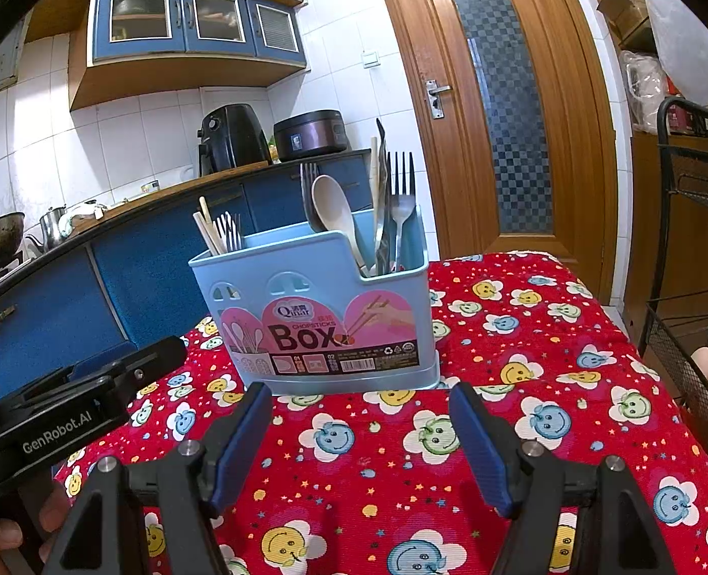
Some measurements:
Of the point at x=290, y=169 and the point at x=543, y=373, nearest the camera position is the point at x=543, y=373.
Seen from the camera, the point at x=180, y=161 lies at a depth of 109 centimetres.
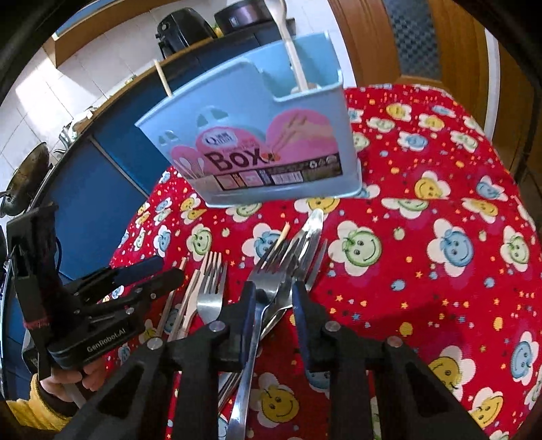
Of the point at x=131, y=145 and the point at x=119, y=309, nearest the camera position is the point at x=119, y=309.
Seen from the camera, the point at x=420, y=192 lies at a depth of 15 centimetres.
